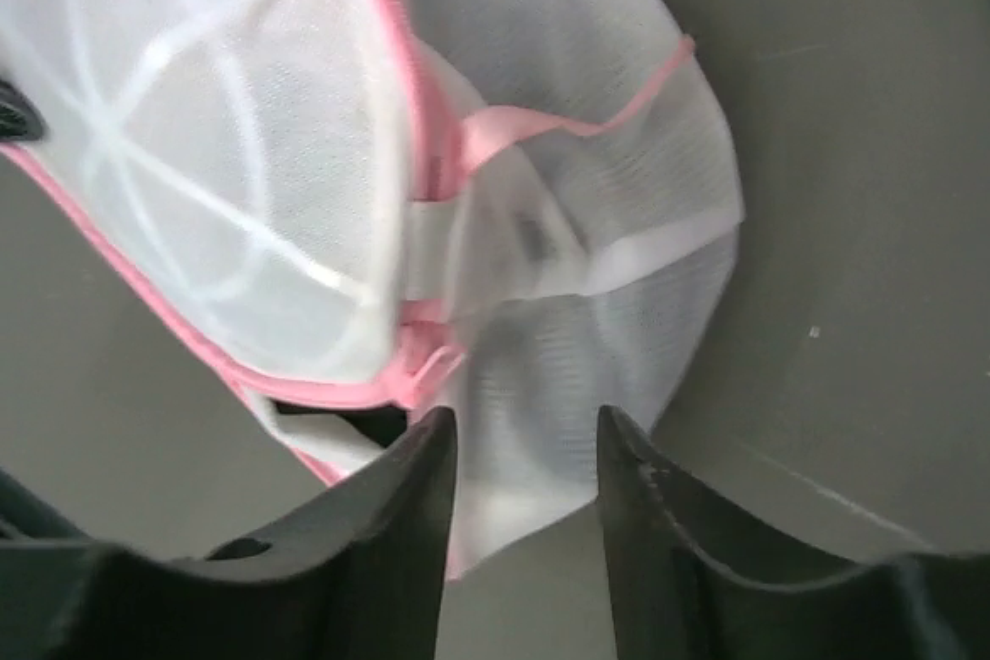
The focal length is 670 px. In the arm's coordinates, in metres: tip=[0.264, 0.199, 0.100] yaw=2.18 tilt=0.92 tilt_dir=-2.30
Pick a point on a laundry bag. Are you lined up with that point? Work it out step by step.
Laundry bag: at (404, 163)
Spot straight below the gripper: (567, 405)
Error right in the image ≈ -0.016 m
Error up in the image ≈ 0.052 m
Image right, in the arm's axes = (cos(yaw), sin(yaw)) = (cos(2.18), sin(2.18)) = (-0.572, 0.820)
Image up, in the arm's axes = (-sin(yaw), cos(yaw)) = (-0.820, -0.572)
Move = error right × image right + error up × image up = -0.016 × (-0.572, 0.820) + 0.052 × (-0.820, -0.572) = (-0.033, -0.043) m
Goal = tip + move = (0.264, 0.199) + (-0.033, -0.043) = (0.231, 0.156) m
Distance to move = √((-0.033)² + (-0.043)²) = 0.054 m
Lined up (within 0.02 m)? 0.054 ≥ 0.02, so no
